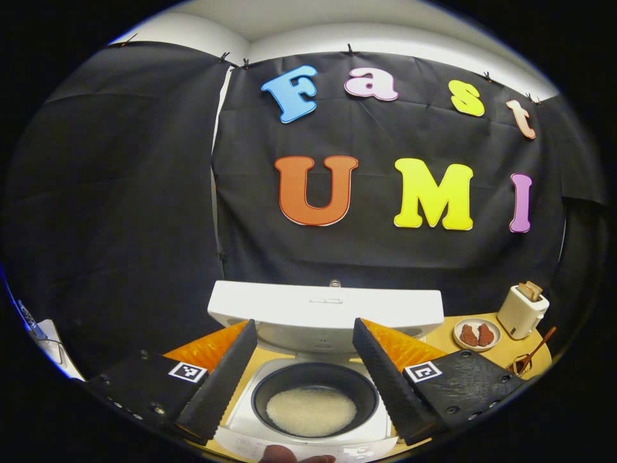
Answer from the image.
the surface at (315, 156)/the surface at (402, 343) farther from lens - The surface at (315, 156)
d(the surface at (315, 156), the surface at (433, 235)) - 58.0 cm
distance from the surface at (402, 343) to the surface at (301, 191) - 74.3 cm
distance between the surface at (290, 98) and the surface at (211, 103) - 38.3 cm
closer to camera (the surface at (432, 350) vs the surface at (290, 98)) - The surface at (432, 350)
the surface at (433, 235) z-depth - 68.8 cm
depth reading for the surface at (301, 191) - 79.0 cm
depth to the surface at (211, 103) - 71.1 cm
